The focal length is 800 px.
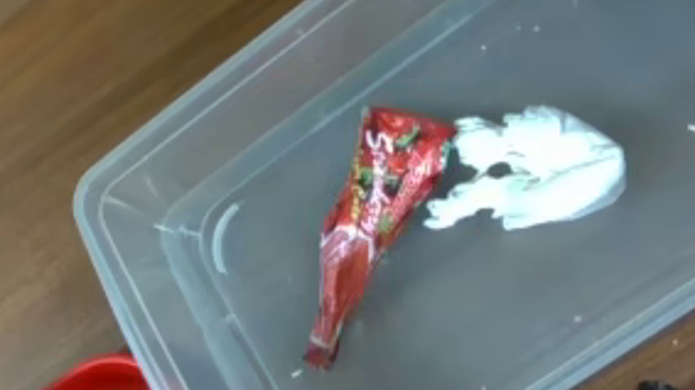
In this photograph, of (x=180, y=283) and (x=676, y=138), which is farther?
(x=180, y=283)

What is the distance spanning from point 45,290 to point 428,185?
0.782ft

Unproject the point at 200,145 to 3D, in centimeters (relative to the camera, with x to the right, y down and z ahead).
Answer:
(-7.4, -2.5, 39.4)

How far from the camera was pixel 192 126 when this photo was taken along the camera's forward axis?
370 mm

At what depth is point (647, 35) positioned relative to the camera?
1.359 feet

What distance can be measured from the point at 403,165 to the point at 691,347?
0.15m

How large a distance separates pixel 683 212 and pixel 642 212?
0.02 m

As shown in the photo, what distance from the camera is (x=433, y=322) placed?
41.0cm

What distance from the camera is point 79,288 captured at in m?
0.46

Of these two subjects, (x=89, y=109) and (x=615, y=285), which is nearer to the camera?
(x=615, y=285)

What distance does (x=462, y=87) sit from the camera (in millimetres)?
430

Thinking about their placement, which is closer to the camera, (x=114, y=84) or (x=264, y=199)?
(x=264, y=199)

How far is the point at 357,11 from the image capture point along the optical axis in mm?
372

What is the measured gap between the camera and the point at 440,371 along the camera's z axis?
405 millimetres

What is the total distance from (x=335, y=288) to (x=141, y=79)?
18.6cm

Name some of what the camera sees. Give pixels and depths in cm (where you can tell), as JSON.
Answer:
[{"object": "tissue", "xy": [536, 168], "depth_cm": 38.9}, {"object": "clear tub", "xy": [195, 199]}, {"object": "red wrapper", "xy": [369, 217], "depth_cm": 40.7}]

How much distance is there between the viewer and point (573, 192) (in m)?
0.38

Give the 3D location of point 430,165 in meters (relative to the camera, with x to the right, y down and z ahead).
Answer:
(0.040, -0.015, 0.403)
